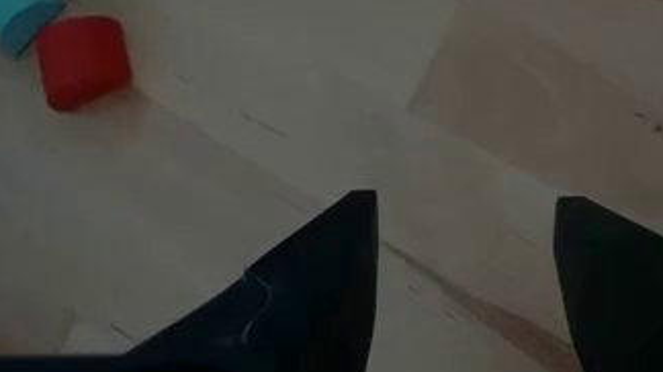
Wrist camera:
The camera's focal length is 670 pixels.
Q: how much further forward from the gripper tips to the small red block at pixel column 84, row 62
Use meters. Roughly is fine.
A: 0.17 m more.
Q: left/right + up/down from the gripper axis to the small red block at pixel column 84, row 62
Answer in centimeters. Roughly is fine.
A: Go 15 cm left and 3 cm down.
